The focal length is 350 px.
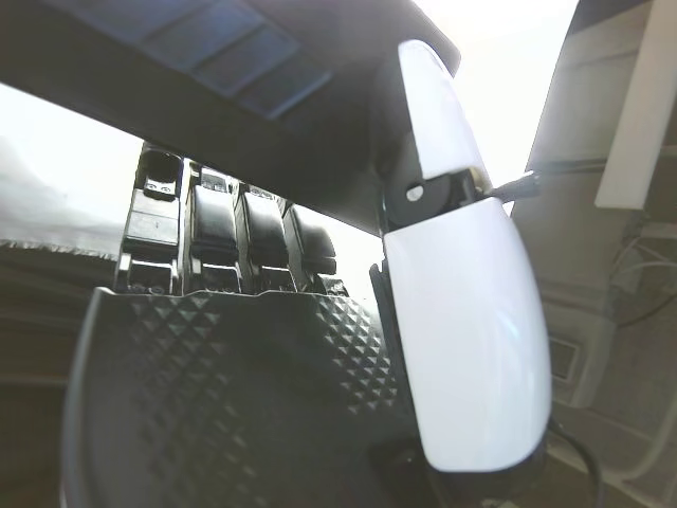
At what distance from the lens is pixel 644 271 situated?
1452 millimetres

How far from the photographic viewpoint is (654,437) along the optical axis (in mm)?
1451

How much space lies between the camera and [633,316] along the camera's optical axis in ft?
4.890

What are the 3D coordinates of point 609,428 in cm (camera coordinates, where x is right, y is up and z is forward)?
(118.0, -67.4, 155.7)

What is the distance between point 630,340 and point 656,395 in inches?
9.74

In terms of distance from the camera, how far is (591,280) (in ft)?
5.028

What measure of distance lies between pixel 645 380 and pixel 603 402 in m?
0.199

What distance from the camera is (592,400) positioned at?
1.603 metres

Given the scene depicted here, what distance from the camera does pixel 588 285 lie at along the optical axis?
153.8 centimetres

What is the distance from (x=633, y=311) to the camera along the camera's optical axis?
58.57 inches

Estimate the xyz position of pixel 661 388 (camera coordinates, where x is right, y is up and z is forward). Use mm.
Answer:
(1328, -466, 1450)

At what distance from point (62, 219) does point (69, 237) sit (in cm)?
2.0

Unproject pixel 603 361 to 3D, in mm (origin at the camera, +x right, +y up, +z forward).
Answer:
(1144, -370, 1559)

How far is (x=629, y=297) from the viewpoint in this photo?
1483 mm

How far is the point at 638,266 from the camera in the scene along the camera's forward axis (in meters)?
1.457
